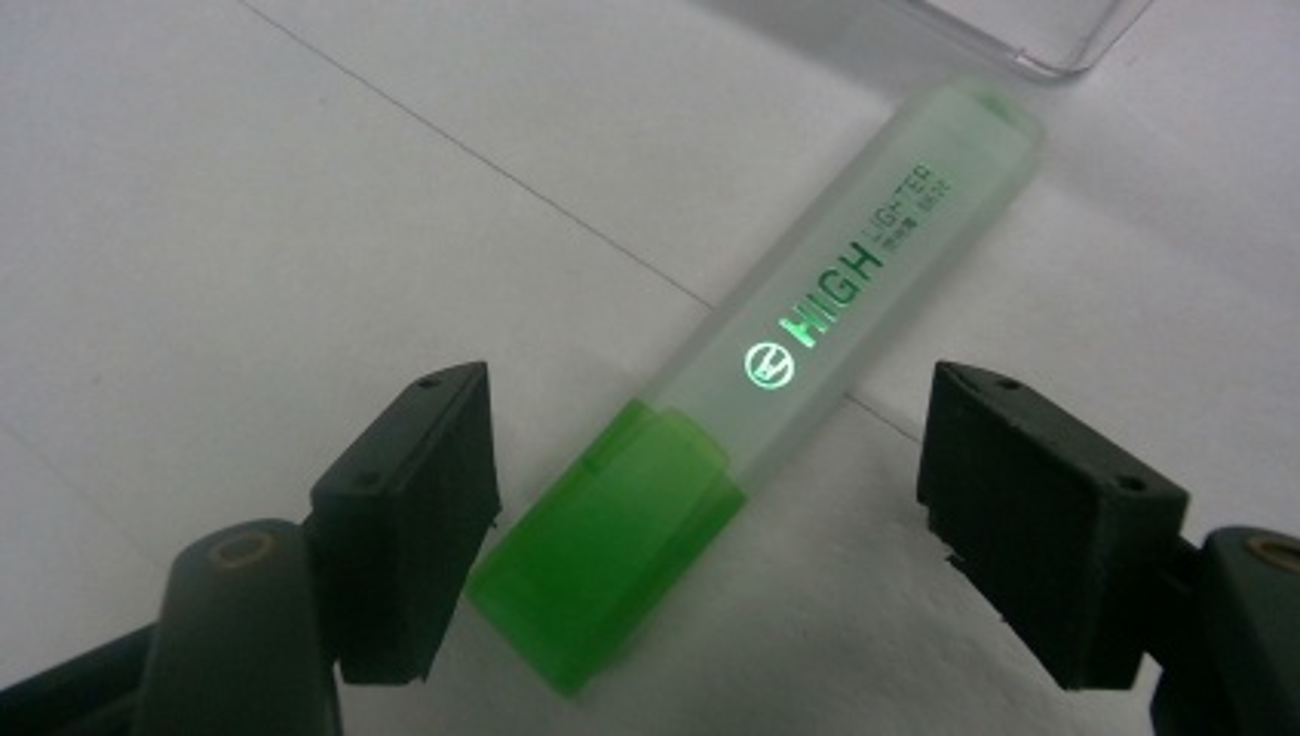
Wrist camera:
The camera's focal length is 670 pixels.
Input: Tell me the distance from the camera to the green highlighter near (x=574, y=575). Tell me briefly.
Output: I'd say 93 millimeters.
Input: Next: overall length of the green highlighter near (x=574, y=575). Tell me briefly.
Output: It's about 114 millimeters long.
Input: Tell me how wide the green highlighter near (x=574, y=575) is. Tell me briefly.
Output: About 23 millimeters.
